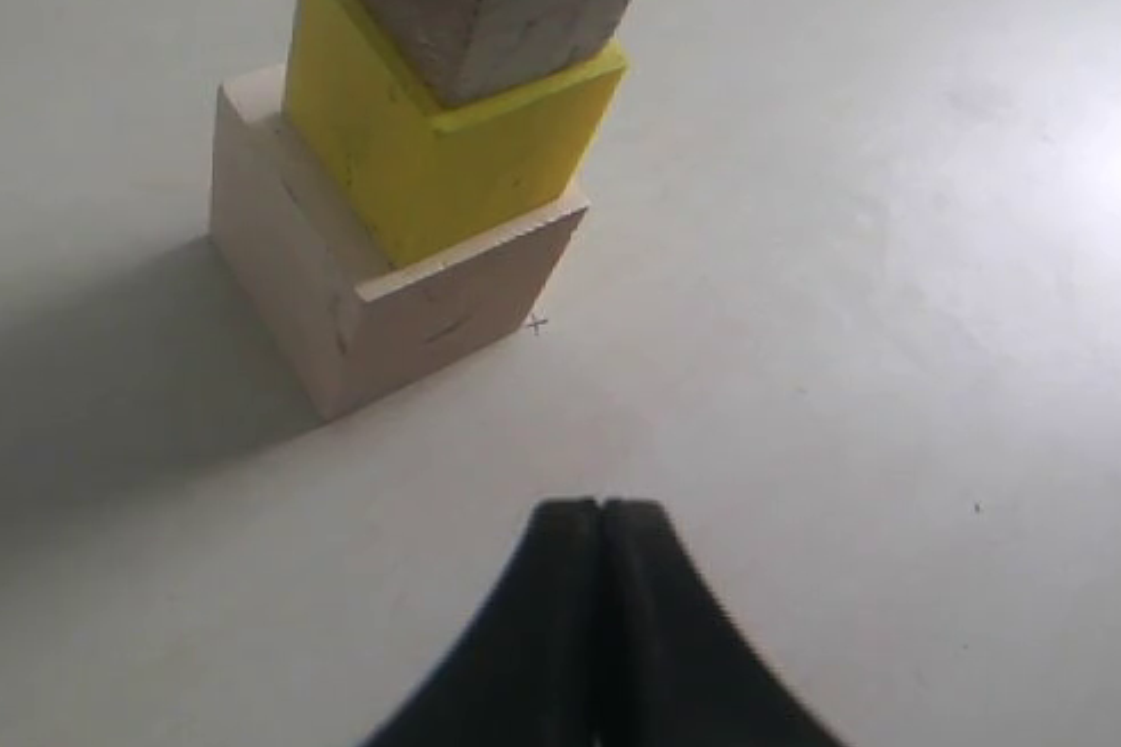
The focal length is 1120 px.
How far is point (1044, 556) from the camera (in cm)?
42.2
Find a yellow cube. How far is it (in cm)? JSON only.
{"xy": [432, 174], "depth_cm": 26.9}
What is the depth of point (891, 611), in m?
0.389
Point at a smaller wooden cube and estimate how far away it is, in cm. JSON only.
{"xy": [361, 325], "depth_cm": 30.5}
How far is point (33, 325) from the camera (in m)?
0.350
